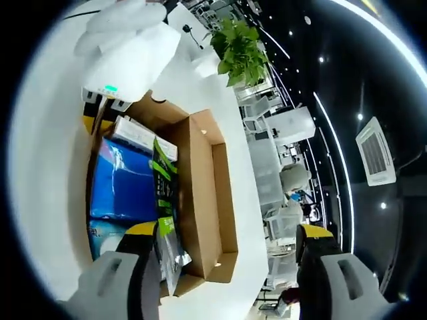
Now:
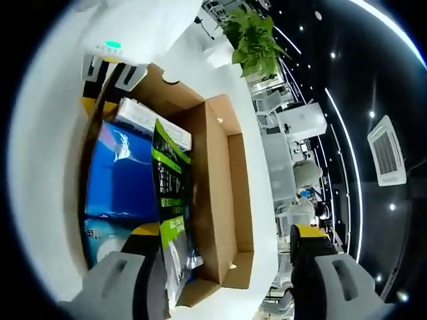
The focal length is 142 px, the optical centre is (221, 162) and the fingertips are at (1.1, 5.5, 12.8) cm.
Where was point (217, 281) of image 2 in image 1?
[202, 276]
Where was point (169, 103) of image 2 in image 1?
[157, 119]
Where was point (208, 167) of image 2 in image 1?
[191, 175]
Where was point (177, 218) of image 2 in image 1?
[169, 218]
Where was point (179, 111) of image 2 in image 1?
[165, 125]
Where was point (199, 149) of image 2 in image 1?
[184, 159]
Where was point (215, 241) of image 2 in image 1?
[198, 240]
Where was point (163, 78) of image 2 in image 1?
[151, 97]
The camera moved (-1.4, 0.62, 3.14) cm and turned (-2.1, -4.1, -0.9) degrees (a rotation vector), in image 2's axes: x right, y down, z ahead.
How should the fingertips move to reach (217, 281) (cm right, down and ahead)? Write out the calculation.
Same point in image 1: (202, 276)
Lens distortion: too large to triangulate
Depth ≈ 14.9 cm
Right of the camera ≈ -0.5 cm
Down from the camera ≈ 17.2 cm
From the fingertips = (right, down, depth) - fingertips = (-0.5, 17.2, 14.9) - (1.1, 5.5, 12.8) = (-1.6, 11.7, 2.1) cm
Between the fingers? no
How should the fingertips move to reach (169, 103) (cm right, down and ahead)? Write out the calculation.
Same point in image 1: (157, 119)
Lens distortion: noticeable, but triangulation still works here
Without the rotation = (157, 119) rotated by (2.1, 4.1, 0.9) degrees = (169, 114)
Parallax in y = 114 - 103 = 11 px
Pixels from centre = 114 - 162 = -48 px
Depth = (focal length × move down - pixels from centre × move ahead) / parallax = (142 × 0.62 - (-48) × 3.14) / 11 = (88.04 - (-150.72)) / 11 = 238.76 / 11 = 21.7 cm
Right of the camera ≈ -8.9 cm
Down from the camera ≈ -10.1 cm
From the fingertips = (right, down, depth) - fingertips = (-8.9, -10.1, 21.7) - (1.1, 5.5, 12.8) = (-10.0, -15.6, 8.9) cm
Between the fingers? no
